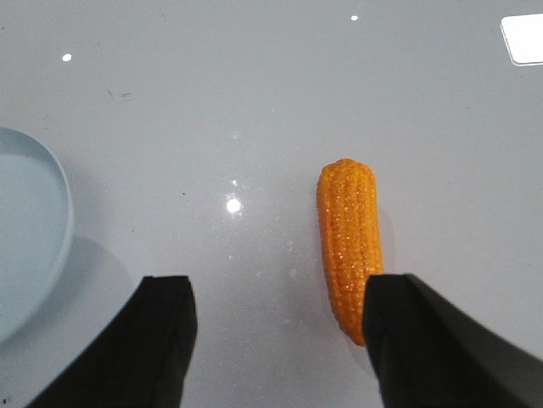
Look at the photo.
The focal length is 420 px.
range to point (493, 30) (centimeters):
42.9
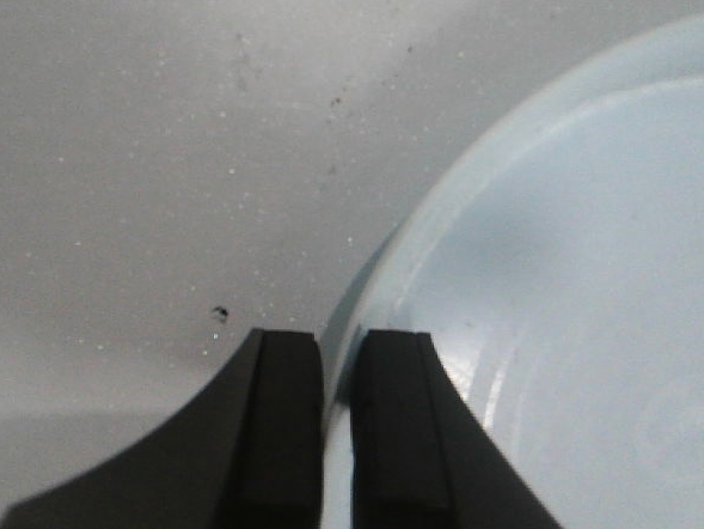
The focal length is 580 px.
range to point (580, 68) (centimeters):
12.1
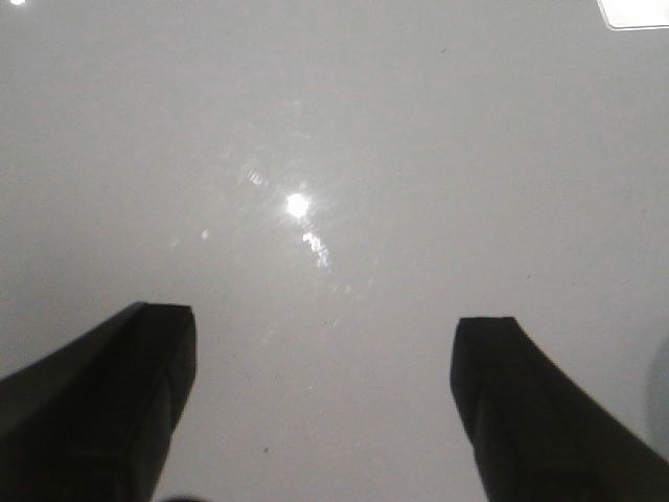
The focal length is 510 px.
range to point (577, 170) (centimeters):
43.4
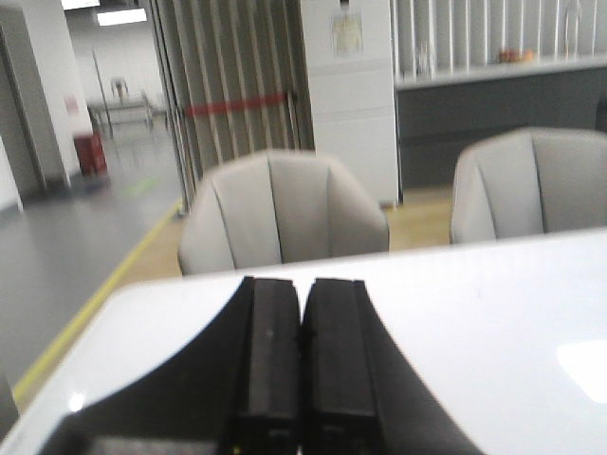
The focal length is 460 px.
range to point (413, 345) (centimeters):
61.2
